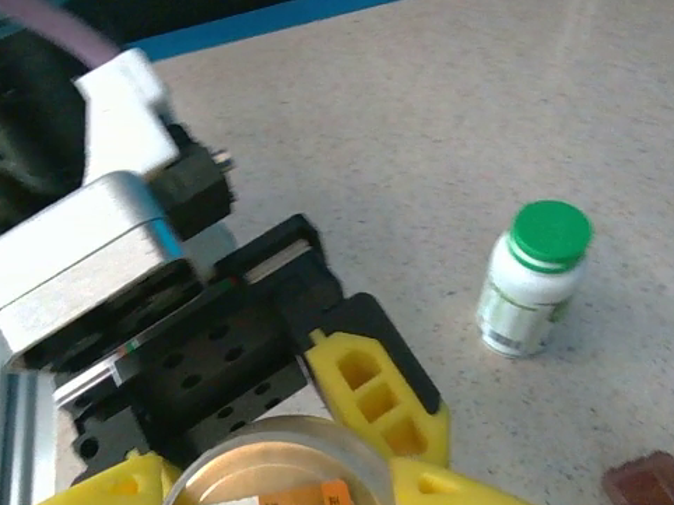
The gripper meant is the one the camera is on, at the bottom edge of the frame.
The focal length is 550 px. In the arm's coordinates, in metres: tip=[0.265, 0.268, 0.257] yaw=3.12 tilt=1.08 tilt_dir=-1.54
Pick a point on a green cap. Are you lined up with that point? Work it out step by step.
Green cap: at (550, 239)
Spot straight below the gripper: (285, 491)
Gap right in the image: about 0.126 m
Gap up in the image: about 0.159 m
Image right, in the arm's axes = (cos(yaw), sin(yaw)) = (cos(3.12), sin(3.12)) = (-1.000, 0.022)
Image up, in the arm's axes = (-sin(yaw), cos(yaw)) = (-0.022, -1.000)
Move = gap right * image right + gap up * image up = 0.126 * (-1.000, 0.022) + 0.159 * (-0.022, -1.000) = (-0.129, -0.156) m
New position = tip + move = (0.265, 0.268) + (-0.129, -0.156) = (0.136, 0.112) m
Length of the move = sqrt((-0.129)^2 + (-0.156)^2) = 0.202 m
Lined up (within 0.02 m)? 0.202 >= 0.02, so no
